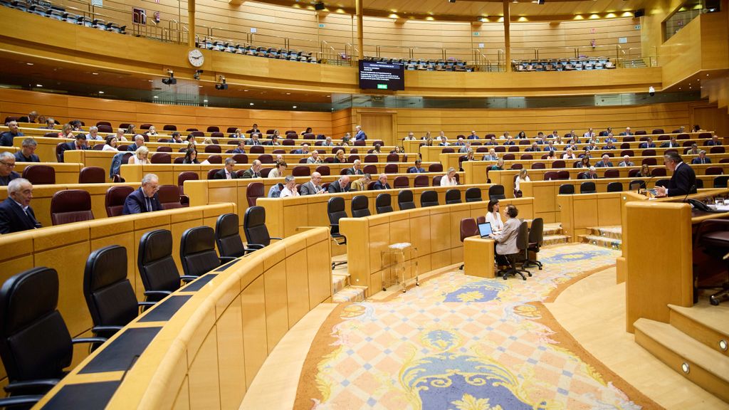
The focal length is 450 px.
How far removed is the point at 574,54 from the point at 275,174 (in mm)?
15724

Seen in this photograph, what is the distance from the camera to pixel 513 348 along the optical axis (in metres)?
3.31

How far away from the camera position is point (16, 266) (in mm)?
2197

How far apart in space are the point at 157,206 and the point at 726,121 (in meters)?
19.6

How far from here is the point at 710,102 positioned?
1577cm

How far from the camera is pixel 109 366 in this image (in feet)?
4.85

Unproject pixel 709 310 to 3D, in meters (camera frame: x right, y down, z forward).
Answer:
(2.24, 0.69, 2.93)

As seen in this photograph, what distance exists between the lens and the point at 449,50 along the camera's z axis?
18.0m

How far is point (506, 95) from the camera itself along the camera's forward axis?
16297 millimetres

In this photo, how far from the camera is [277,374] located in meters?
2.77

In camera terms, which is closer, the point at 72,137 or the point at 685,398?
the point at 685,398

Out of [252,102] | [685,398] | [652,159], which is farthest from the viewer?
[252,102]

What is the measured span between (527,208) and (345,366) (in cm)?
617

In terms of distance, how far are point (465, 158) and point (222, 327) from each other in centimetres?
1032

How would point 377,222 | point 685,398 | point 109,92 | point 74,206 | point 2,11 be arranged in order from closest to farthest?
point 685,398, point 74,206, point 377,222, point 2,11, point 109,92

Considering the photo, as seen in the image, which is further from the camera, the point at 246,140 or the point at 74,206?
the point at 246,140

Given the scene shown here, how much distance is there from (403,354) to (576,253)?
5234 mm

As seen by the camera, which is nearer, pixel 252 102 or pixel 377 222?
pixel 377 222

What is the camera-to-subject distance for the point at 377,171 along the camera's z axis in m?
9.89

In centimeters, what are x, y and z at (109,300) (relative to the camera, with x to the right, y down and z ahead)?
(-123, 46, 218)

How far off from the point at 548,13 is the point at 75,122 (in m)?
16.5

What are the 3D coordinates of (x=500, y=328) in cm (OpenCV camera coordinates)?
(112, 102, 374)

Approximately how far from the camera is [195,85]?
13328 mm
